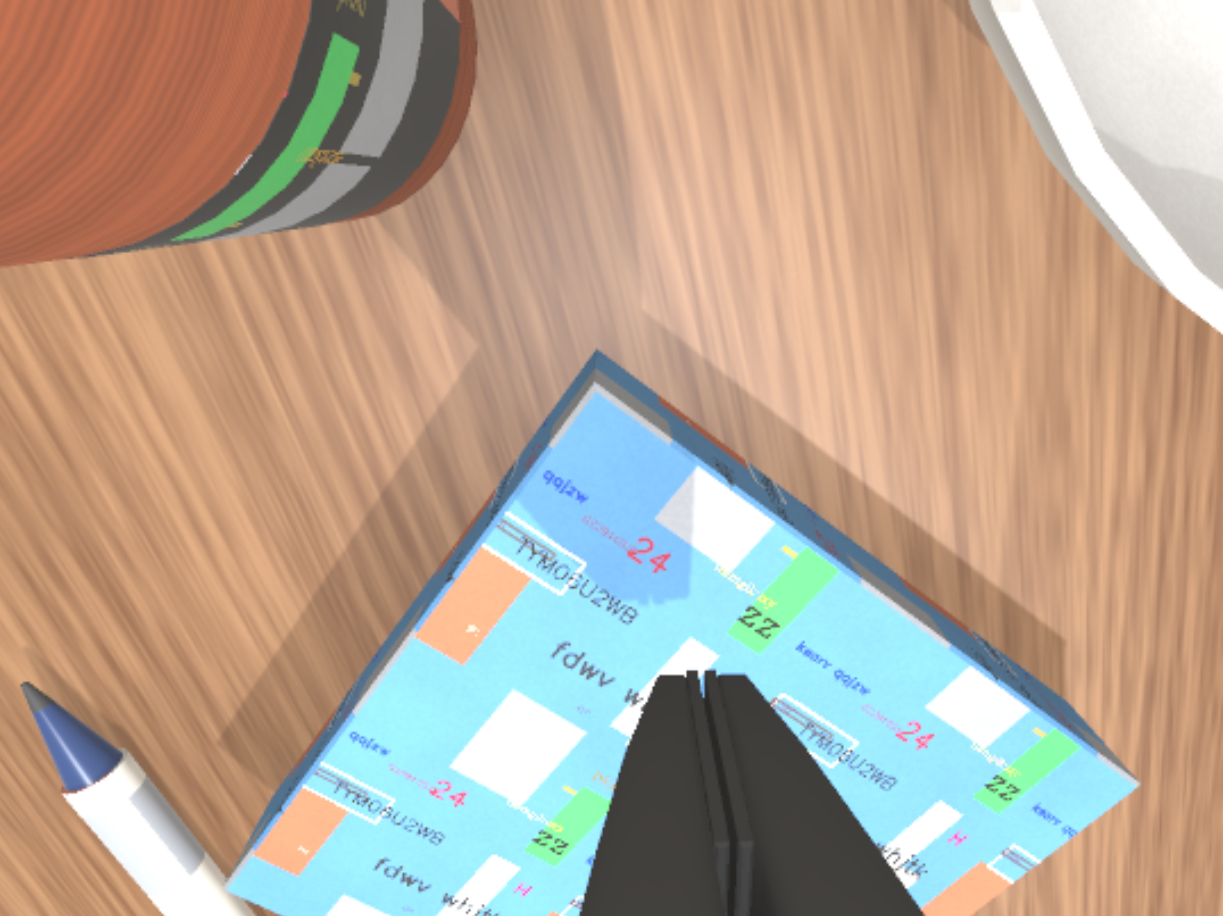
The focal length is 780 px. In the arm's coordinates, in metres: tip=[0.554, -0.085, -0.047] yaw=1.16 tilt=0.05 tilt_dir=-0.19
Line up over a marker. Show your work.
Marker: pixel (208, 912)
Going straight down, the gripper lands at: (685, 636)
Gap right in the image ≈ -0.101 m
Gap up in the image ≈ -0.076 m
Image right, in the arm's axes = (cos(yaw), sin(yaw)) = (cos(1.16), sin(1.16)) = (0.399, 0.917)
Image up, in the arm's axes = (-sin(yaw), cos(yaw)) = (-0.917, 0.399)
Move = gap right × image right + gap up × image up = -0.101 × (0.399, 0.917) + (-0.076) × (-0.917, 0.399) = (0.029, -0.123) m
Target = tip + move = (0.554, -0.085) + (0.029, -0.123) = (0.583, -0.208) m
Distance to move = √(0.029² + (-0.123)²) = 0.126 m
Lined up already (within 0.02 m)? 0.126 ≥ 0.02, so no
